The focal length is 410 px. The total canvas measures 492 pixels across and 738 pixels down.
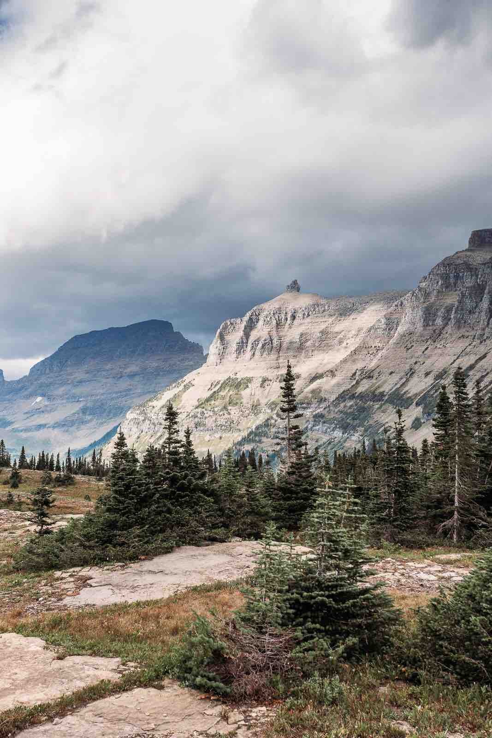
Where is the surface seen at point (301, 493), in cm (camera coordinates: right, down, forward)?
(486, 1087, 3594)

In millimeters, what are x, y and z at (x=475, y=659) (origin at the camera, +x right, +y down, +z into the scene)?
(5089, 6446, 9156)

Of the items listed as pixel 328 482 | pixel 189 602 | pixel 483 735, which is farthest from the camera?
pixel 189 602

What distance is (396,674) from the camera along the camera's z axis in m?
9.53

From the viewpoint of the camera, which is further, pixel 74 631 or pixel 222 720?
pixel 74 631

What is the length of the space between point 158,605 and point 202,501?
45.1 feet

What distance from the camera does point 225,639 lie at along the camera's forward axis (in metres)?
9.95

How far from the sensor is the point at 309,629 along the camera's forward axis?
34.8ft

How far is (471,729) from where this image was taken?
24.0 ft

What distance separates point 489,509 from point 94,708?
1332 inches

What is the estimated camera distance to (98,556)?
78.2 feet

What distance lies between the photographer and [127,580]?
2044cm

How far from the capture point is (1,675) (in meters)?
9.98

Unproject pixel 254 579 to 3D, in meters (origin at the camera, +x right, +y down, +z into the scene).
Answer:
(0.23, 5.74, 11.23)

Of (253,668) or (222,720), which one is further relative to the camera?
(253,668)

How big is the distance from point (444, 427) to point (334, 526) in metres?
38.8

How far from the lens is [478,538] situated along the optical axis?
2939cm

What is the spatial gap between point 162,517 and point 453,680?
69.9 feet

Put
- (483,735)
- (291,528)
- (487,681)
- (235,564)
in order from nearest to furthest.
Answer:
(483,735) → (487,681) → (235,564) → (291,528)

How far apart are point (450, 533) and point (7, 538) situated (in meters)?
34.0

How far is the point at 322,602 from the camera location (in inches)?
428

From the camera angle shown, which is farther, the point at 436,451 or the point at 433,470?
the point at 433,470

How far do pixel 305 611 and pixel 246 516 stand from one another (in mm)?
21463
